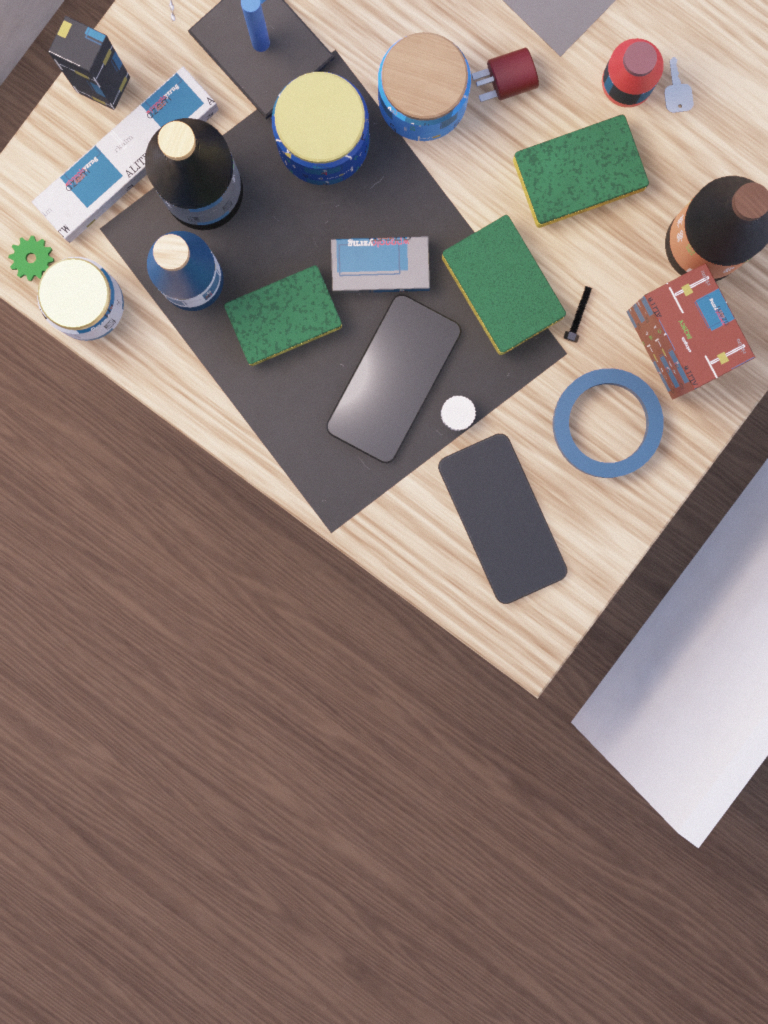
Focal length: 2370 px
[INFO] the bottle @ (185, 270) depth (from camera) (m): 2.09
[INFO] camera-to-pixel (327, 327) distance (m): 2.25
[INFO] the phone @ (393, 378) distance from lens (m): 2.27
[INFO] distance between pixel (516, 154) and the bottle @ (185, 270) (m): 0.36
[INFO] pixel (516, 154) depth from viewpoint (m): 2.25
[INFO] depth reading for the box @ (689, 332) (m): 2.12
